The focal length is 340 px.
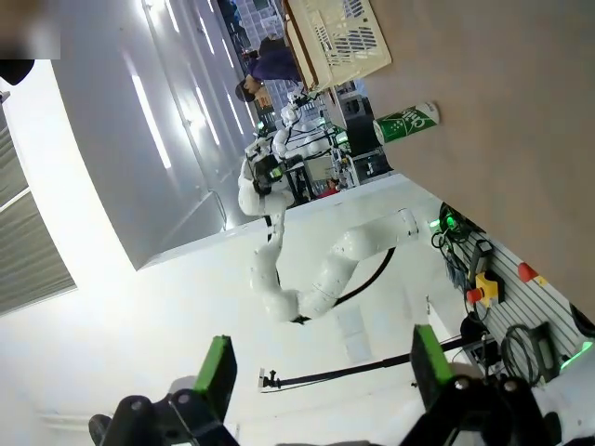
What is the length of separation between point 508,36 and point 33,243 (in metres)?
3.268

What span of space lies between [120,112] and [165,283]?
152.3 centimetres

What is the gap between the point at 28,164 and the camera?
1876 mm

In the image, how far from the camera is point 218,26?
6.353 m

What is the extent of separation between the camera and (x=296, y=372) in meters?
2.513

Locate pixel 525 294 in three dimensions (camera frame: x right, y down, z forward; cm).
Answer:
(51.8, 14.4, 65.3)

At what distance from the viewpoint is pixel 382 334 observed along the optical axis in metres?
2.417

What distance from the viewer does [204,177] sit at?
3.943m

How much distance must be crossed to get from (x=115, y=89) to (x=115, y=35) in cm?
70.1

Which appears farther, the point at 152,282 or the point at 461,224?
the point at 152,282

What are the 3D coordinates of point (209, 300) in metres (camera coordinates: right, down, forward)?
(-0.649, 0.480, 2.268)

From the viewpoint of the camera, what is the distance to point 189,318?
2.319 metres

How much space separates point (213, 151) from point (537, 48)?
455.2cm

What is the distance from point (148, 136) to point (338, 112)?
1.815 m

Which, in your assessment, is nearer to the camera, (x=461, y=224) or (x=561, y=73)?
(x=561, y=73)

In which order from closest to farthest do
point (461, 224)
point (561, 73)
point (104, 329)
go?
point (561, 73) < point (461, 224) < point (104, 329)

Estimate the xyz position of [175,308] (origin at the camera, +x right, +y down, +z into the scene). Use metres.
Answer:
(-0.926, 0.560, 2.295)

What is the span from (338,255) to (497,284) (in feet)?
1.583

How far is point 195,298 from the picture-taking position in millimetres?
2263

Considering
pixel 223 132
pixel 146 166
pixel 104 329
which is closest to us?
pixel 104 329

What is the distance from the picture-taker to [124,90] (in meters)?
2.578

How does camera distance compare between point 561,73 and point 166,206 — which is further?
point 166,206

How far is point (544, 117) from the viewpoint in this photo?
0.292 meters
